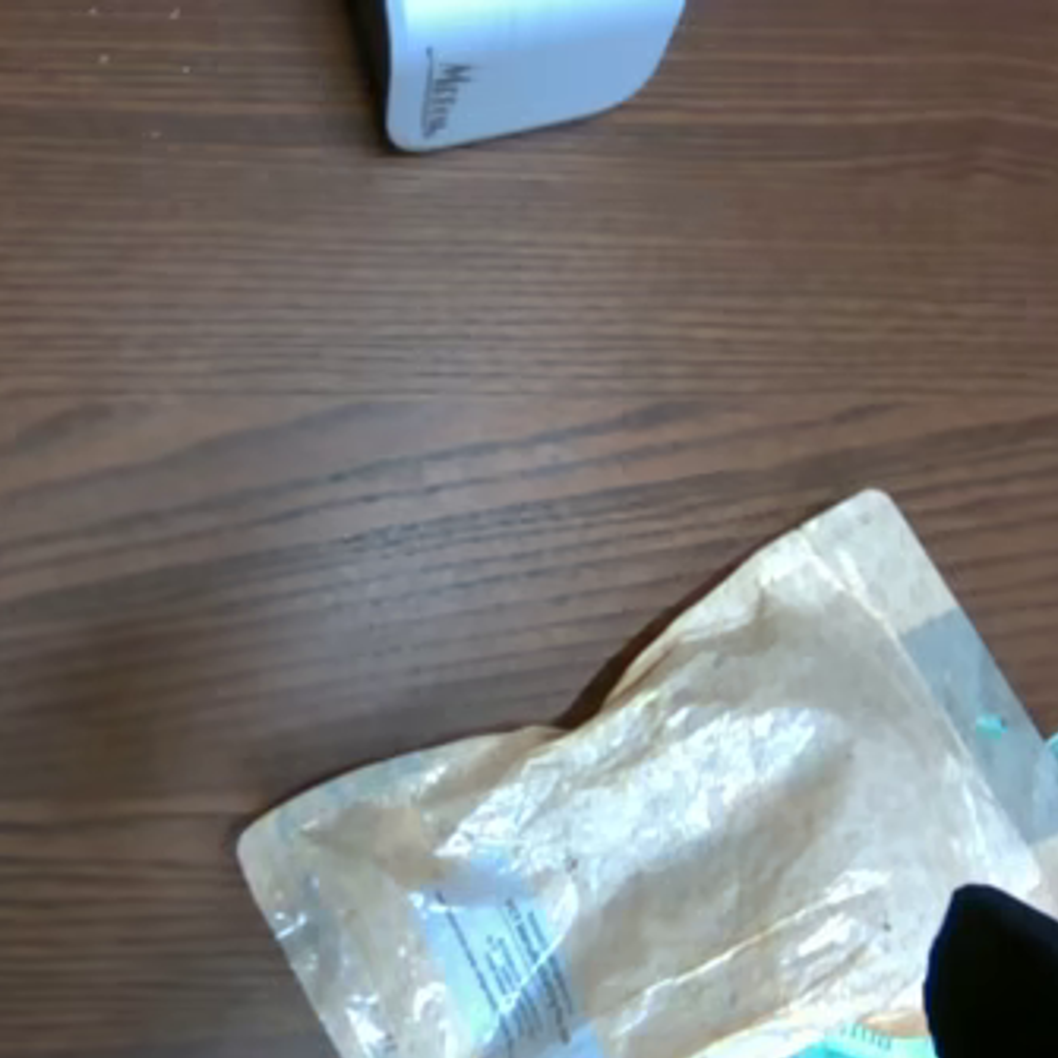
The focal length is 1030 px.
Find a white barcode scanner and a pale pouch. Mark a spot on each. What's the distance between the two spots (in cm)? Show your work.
White barcode scanner: pixel (500, 67), depth ~ 29.3 cm
Pale pouch: pixel (592, 911), depth ~ 29.3 cm
Offset across the image ~ 24.3 cm
Depth offset = 29.3 - 29.3 = 0.0 cm
Straight-line distance = sqrt(offset across the image**2 + depth offset**2) = sqrt(24.3**2 + 0.0**2) = 24.3 cm
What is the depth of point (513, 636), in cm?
32.4
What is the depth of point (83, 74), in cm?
31.4
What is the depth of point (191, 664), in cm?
30.9
